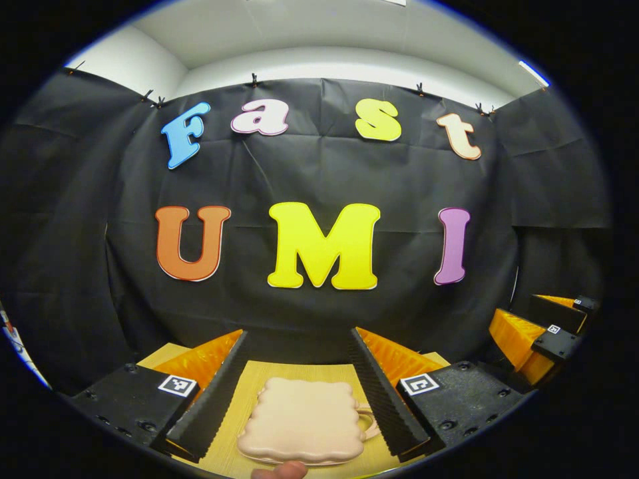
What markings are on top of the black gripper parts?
They have square black-and-white markers on them.

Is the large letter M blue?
No, the large letter M is yellow.

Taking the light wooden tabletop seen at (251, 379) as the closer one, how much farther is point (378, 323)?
Just about 14.6 cm.

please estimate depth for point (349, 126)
Somewhere near 65.2 cm.

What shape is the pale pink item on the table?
It is roughly square with wavy, scalloped edges.

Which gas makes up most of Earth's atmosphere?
Nitrogen

